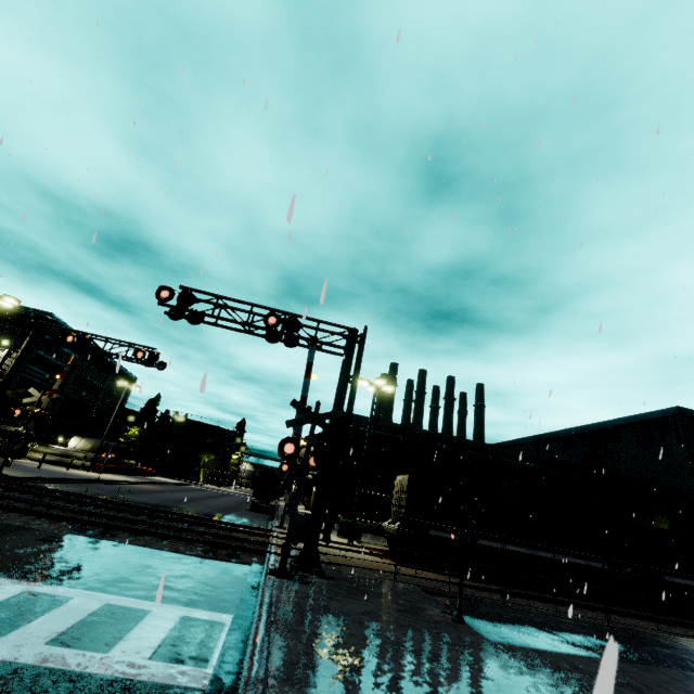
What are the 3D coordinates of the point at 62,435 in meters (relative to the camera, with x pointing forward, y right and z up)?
(44.97, -36.89, -11.45)

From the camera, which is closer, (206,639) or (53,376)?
(206,639)

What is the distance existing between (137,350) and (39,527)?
1201 centimetres

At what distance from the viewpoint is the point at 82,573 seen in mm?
7809

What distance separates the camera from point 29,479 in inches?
853

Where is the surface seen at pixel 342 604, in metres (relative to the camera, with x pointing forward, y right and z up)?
(8.35, -0.12, -6.20)

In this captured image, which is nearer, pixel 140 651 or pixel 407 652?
pixel 140 651

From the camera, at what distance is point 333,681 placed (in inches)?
188

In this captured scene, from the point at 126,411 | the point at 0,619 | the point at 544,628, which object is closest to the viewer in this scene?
the point at 0,619

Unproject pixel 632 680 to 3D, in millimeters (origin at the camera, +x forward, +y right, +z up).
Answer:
(7121, 5864, -6843)

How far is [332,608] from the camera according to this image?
7883 mm

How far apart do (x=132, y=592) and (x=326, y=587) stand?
486 cm

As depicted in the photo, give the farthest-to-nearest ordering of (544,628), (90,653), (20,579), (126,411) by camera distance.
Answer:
(126,411) → (544,628) → (20,579) → (90,653)

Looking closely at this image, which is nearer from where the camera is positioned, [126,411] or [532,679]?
[532,679]

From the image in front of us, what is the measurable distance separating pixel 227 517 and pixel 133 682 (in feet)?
70.0

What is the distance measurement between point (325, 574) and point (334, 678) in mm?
6942

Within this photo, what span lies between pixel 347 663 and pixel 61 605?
504cm

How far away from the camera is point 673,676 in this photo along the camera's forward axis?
7938 mm

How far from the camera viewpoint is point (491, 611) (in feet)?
37.7

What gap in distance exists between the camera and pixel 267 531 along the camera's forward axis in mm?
18516

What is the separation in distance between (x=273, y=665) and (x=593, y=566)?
20875 mm

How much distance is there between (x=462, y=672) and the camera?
5883 mm

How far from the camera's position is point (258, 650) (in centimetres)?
519
